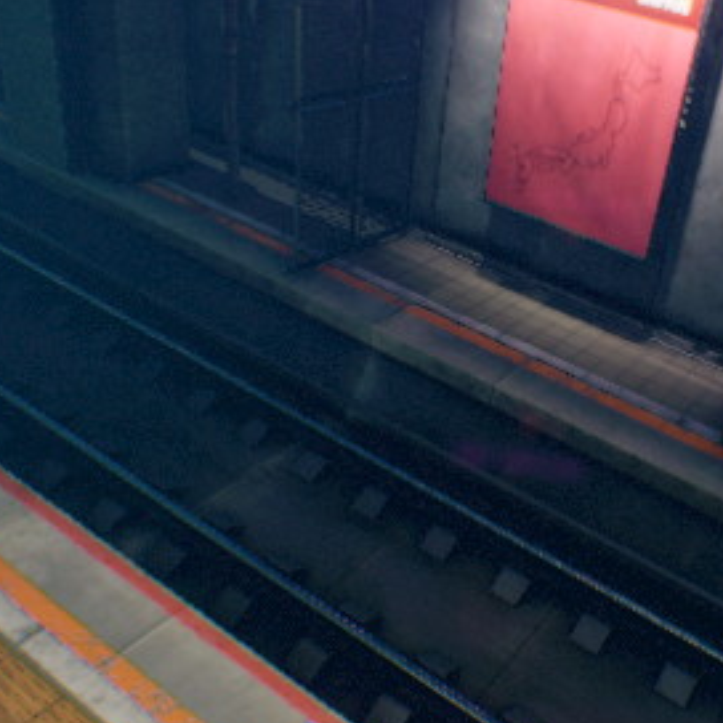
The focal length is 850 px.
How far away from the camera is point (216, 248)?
1335 centimetres

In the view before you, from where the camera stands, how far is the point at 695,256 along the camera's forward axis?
10864 mm

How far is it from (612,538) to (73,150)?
1079 centimetres

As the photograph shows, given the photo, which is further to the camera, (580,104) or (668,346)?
(668,346)

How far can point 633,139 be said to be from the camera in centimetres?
1016

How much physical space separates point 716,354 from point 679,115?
3420mm

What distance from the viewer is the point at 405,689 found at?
8165 millimetres

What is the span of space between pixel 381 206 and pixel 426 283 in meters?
2.41

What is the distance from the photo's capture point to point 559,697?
27.1 ft

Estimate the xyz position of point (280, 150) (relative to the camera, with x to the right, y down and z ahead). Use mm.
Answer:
(-1290, -3811, 15711)

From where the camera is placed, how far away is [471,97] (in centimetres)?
1247

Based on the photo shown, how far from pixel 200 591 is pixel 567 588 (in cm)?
382

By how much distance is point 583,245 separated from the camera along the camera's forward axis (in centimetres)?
1206

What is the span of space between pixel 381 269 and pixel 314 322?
1.34m

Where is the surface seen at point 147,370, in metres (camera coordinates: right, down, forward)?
(-2.74, 0.08, 12.65)

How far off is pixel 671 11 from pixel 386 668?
7.78m

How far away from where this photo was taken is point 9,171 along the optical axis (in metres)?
16.5

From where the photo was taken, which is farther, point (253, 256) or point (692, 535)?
point (253, 256)

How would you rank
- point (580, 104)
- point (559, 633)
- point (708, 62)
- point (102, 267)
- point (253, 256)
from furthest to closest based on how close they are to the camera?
point (102, 267)
point (253, 256)
point (580, 104)
point (708, 62)
point (559, 633)

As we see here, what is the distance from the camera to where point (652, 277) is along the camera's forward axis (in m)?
11.5

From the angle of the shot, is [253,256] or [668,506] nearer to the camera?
[668,506]

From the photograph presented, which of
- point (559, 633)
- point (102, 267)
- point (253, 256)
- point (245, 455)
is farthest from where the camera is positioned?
point (102, 267)

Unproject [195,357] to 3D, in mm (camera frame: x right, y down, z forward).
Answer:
(-2098, -97, 12446)
